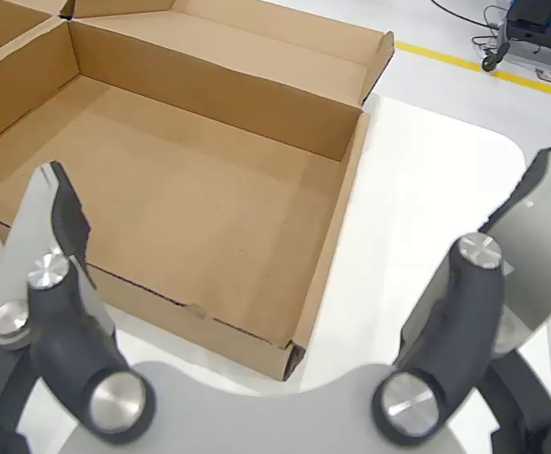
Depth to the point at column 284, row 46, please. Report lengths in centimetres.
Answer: 49.4 centimetres
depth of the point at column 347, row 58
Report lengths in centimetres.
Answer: 50.6 centimetres
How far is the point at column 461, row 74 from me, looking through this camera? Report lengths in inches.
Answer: 65.6 inches
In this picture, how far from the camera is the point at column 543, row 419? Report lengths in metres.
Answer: 0.082 metres
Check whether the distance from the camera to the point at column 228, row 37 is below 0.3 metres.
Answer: nope
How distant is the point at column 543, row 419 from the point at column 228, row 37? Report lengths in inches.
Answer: 19.2 inches
